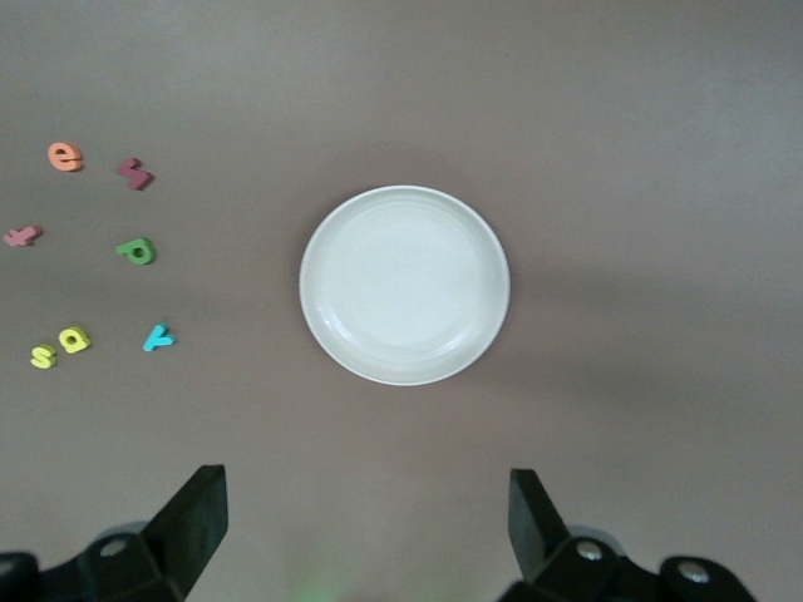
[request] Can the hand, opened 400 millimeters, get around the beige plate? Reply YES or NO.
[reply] YES
